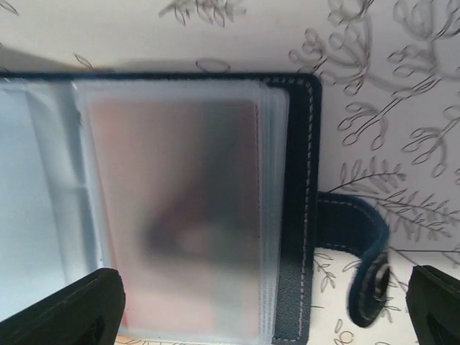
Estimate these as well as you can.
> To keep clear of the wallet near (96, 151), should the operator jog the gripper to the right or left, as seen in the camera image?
Right.
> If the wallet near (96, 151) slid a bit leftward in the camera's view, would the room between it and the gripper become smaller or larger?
Larger.
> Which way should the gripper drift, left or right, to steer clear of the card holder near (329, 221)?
Left.
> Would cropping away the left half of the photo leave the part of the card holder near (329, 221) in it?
Yes.
